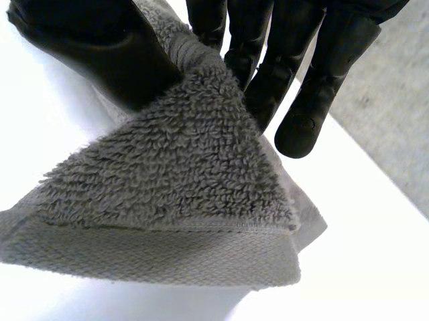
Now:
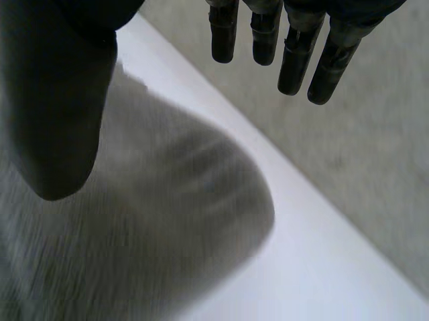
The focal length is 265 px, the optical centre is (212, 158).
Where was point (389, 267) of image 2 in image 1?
[403, 197]
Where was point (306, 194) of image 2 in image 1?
[328, 129]
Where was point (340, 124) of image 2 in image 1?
[370, 62]
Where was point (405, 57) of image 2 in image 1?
out of view
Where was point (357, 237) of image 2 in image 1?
[375, 170]
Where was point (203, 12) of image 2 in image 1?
out of view
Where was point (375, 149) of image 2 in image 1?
[403, 86]
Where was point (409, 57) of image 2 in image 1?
out of view
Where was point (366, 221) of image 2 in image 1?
[387, 155]
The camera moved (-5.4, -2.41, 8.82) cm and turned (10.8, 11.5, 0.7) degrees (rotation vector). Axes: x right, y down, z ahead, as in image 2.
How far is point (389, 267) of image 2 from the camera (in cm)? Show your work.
Same point in image 1: (403, 197)
Lens distortion: small
With the camera's turn undone = (403, 197) rotated by (-10.8, -11.5, -0.7) degrees = (338, 241)
Parallax in x = 338 - 389 = -51 px
Pixels from centre = 338 - 212 = 126 px
Depth = (focal length * move right - pixels from centre * move ahead) / parallax = (265 * (-5.4) - 126 * 8.82) / (-51) = (-1431 - 1111.32) / (-51) = -2542.32 / (-51) = 49.8 cm
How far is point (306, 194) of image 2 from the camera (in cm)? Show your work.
Same point in image 1: (328, 129)
Lens distortion: small
With the camera's turn undone = (328, 129) rotated by (-10.8, -11.5, -0.7) degrees = (269, 179)
Parallax in x = 269 - 306 = -37 px
Pixels from centre = 269 - 212 = 57 px
Depth = (focal length * move right - pixels from centre * move ahead) / parallax = (265 * (-5.4) - 57 * 8.82) / (-37) = (-1431 - 502.74) / (-37) = -1933.74 / (-37) = 52.3 cm
